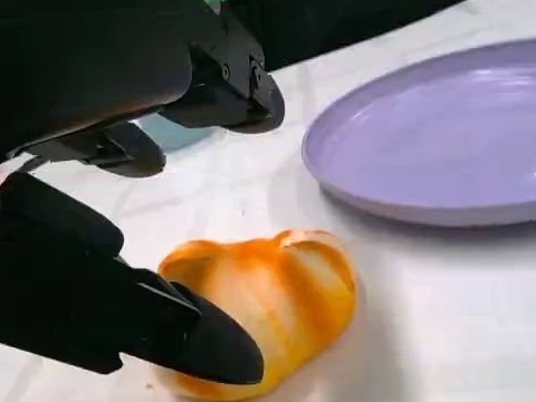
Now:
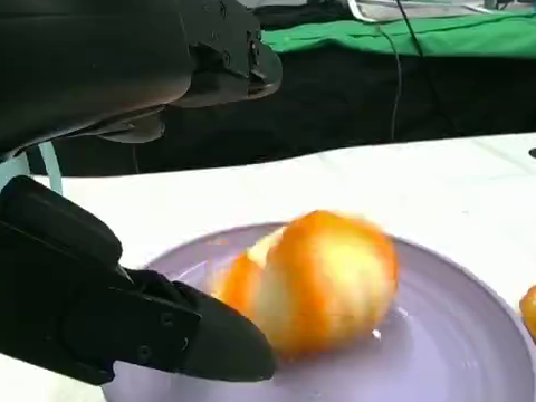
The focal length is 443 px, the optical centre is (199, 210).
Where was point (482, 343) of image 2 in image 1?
out of view
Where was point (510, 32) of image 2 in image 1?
out of view
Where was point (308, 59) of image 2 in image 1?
out of view
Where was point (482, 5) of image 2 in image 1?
out of view
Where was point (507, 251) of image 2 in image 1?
out of view
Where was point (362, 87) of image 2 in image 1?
out of view
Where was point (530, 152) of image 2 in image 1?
out of view
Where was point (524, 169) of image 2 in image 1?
out of view
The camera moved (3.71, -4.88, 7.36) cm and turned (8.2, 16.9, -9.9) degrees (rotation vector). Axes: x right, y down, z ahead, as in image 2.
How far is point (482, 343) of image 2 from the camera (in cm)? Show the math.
Match in image 1: out of view, so can't triangulate
Depth ≈ 20.5 cm
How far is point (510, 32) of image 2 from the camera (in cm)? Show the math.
Match in image 1: out of view, so can't triangulate
Depth ≈ 68.1 cm
